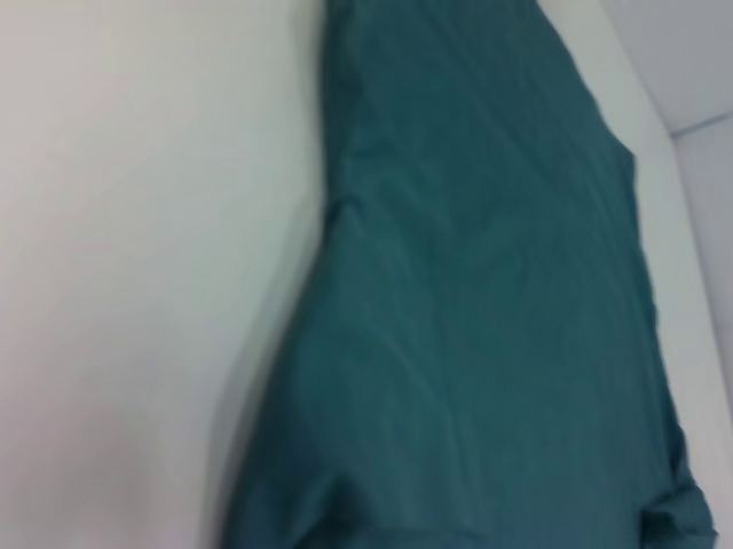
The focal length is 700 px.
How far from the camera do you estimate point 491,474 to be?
1.154 ft

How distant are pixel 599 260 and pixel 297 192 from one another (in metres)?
0.430

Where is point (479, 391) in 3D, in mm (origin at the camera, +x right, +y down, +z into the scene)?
(63, 59, 365)

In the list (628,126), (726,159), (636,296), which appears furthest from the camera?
(726,159)

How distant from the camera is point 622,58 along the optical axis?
106.6 cm

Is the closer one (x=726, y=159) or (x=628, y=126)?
(x=628, y=126)

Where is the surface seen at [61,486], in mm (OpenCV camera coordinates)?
(-73, 51, 173)

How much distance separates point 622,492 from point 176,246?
40.6 centimetres

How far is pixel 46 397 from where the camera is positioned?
0.177 m

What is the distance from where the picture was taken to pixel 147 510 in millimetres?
190

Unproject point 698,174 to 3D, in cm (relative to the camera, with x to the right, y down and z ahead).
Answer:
(58.0, -18.0, 120.6)

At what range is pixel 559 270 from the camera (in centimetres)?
53.7

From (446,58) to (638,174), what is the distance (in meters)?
0.551

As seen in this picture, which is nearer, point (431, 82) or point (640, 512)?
point (431, 82)

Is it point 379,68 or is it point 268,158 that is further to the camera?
point 379,68

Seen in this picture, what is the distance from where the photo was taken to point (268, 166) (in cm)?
27.8

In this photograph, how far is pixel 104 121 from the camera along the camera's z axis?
0.713 ft

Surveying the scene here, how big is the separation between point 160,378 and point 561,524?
0.941 ft

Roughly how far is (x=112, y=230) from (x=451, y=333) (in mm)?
197

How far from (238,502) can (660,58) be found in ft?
3.699

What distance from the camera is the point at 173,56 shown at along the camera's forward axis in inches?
9.92

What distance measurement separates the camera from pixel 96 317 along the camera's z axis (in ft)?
0.640

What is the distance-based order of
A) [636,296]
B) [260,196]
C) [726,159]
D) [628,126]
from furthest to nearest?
[726,159] > [628,126] > [636,296] > [260,196]
